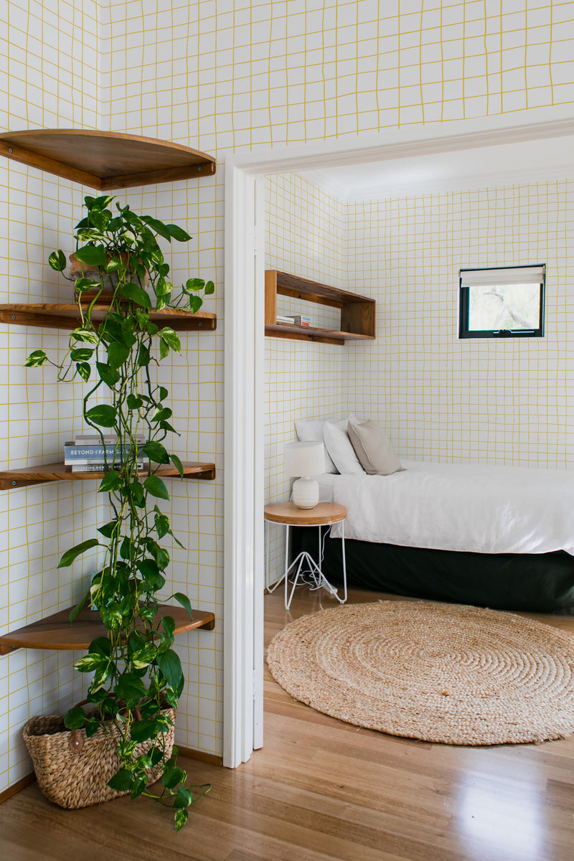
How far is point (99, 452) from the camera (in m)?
2.119
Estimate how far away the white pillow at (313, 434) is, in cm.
451.2
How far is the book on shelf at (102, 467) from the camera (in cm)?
212.1
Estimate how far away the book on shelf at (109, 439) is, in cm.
215.8
